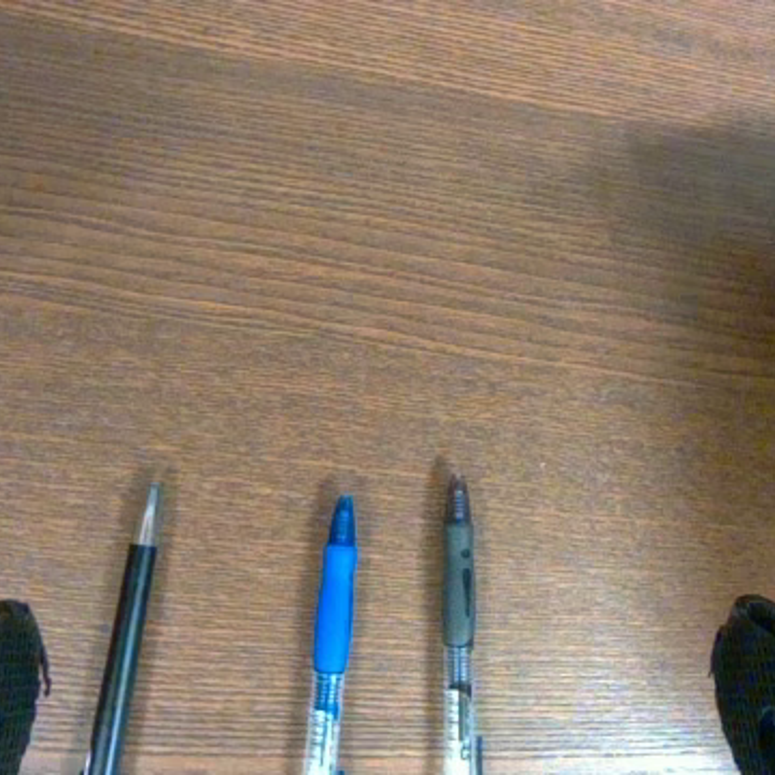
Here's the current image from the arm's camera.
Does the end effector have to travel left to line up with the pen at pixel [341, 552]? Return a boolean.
True

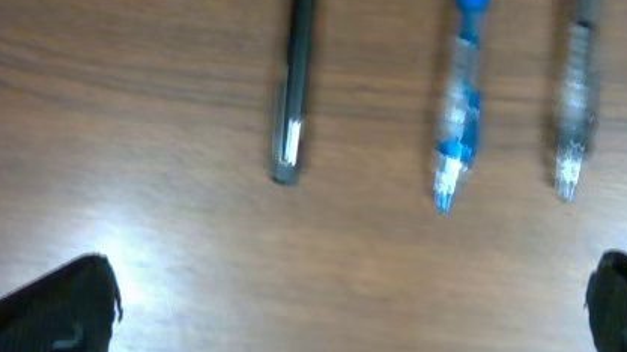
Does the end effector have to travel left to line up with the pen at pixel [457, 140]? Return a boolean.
False

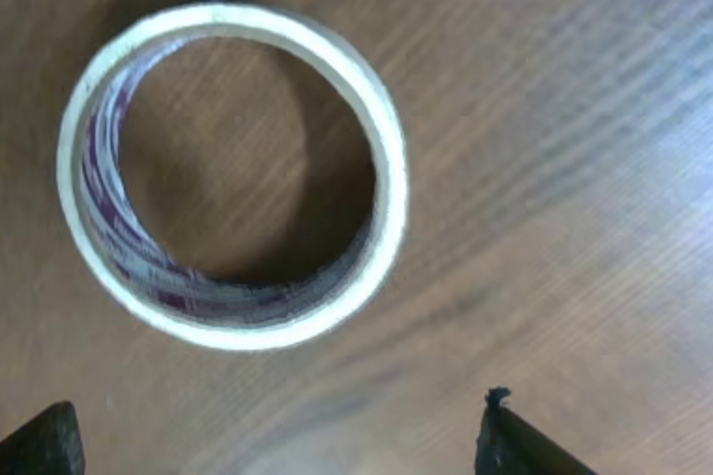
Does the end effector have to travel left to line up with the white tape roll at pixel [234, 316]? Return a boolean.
True

